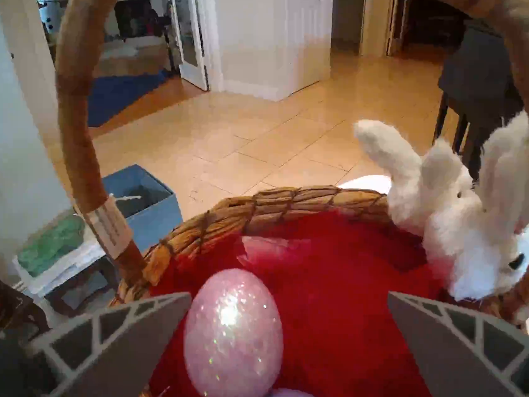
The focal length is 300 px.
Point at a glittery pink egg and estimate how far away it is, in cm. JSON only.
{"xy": [233, 331], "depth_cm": 12.0}
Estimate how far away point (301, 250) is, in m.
0.23
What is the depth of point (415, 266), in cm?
19.8
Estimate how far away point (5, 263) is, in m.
1.00
